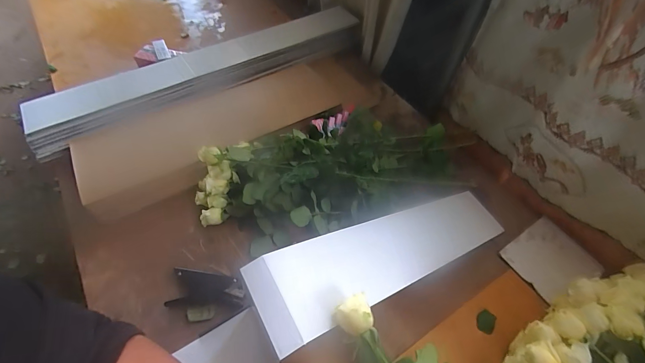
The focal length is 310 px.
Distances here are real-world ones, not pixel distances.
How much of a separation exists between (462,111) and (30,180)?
189.8cm

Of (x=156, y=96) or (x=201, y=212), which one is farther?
(x=156, y=96)

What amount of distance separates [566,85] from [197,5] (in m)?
1.191

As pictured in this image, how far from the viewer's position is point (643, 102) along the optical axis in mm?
517

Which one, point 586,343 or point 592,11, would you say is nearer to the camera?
point 586,343

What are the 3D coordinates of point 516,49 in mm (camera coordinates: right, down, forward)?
(398, -271, 643)

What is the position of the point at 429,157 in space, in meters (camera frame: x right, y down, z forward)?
(0.263, -0.060, 0.770)

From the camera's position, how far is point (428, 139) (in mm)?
772

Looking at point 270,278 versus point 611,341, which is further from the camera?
point 611,341

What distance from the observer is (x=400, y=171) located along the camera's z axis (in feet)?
2.590

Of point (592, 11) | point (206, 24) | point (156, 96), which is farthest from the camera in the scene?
point (206, 24)

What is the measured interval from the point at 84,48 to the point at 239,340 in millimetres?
993

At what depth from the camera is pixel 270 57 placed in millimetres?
926

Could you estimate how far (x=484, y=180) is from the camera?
77.5 centimetres

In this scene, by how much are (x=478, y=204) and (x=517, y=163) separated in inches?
5.33

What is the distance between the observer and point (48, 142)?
2.353 feet

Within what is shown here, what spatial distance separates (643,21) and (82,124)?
1.078m

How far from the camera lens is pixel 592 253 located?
688 millimetres

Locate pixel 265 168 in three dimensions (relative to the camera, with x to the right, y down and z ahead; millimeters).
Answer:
(-122, -27, 669)

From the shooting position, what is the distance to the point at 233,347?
53.3 centimetres

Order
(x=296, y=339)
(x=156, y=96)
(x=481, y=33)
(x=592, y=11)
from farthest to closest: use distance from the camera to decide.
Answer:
(x=156, y=96), (x=481, y=33), (x=592, y=11), (x=296, y=339)

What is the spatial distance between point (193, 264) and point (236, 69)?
558mm

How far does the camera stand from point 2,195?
145.6 centimetres
